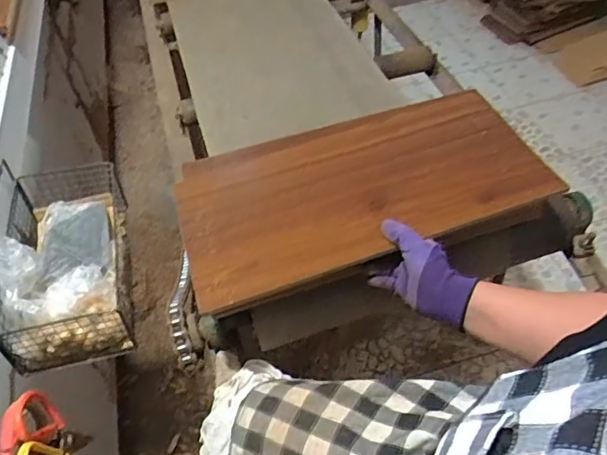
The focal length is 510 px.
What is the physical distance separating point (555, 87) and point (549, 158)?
0.51 meters

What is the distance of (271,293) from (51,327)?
24.6 centimetres

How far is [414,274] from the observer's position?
60.3 cm

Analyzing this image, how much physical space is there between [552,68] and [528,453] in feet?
8.50

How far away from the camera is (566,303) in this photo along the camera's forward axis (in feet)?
1.73

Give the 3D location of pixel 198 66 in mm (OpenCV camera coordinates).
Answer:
(-214, -329, 1038)

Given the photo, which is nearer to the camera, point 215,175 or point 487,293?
point 487,293

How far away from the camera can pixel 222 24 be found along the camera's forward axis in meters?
1.49

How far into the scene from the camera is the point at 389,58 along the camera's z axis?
1.14 metres

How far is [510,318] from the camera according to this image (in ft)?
1.79

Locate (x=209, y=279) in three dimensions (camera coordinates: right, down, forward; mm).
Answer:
(-117, 65, 629)

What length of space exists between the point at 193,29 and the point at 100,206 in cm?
93.5

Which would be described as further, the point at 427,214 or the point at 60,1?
the point at 60,1

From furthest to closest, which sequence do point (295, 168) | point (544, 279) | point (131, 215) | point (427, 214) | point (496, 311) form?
point (131, 215) > point (544, 279) > point (295, 168) > point (427, 214) > point (496, 311)

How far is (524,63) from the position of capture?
2548 mm

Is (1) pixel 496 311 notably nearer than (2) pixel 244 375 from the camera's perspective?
Yes

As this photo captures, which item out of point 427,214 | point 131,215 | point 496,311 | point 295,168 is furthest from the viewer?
point 131,215

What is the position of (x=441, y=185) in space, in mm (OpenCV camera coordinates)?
(194, -59, 713)

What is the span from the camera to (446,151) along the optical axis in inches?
29.92

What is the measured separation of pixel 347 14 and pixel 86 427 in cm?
138.2

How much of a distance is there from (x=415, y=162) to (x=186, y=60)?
60.9 cm

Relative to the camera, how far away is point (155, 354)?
1501 millimetres

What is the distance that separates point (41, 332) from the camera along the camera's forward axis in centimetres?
55.8
